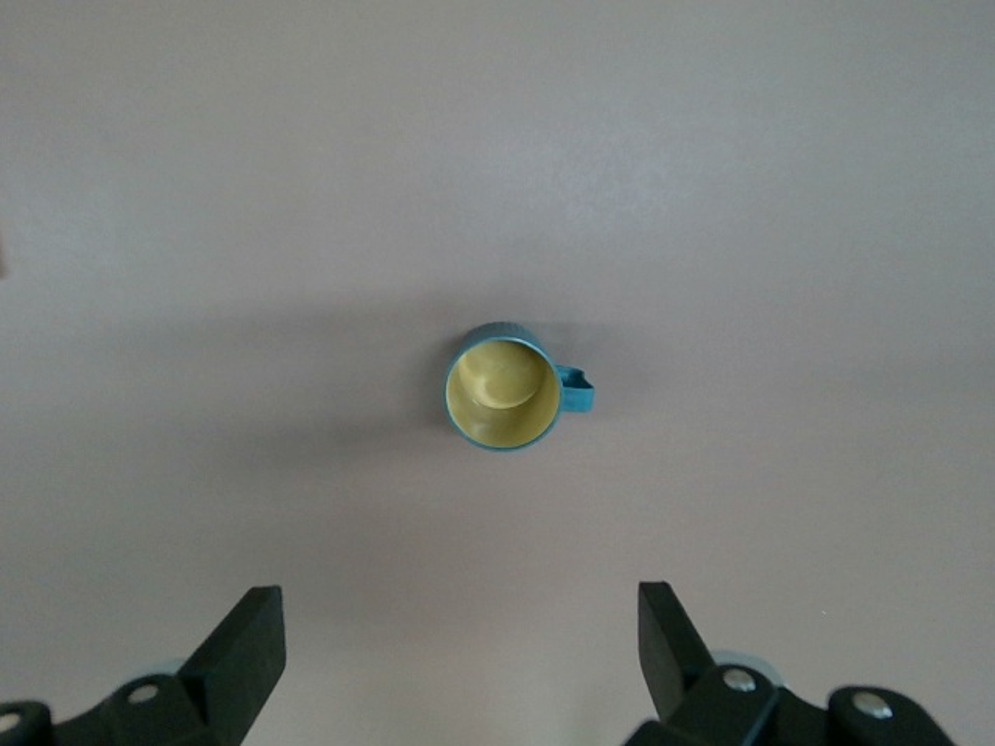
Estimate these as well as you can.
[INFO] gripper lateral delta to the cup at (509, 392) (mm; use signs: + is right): 21
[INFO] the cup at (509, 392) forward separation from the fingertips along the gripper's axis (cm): 34.4
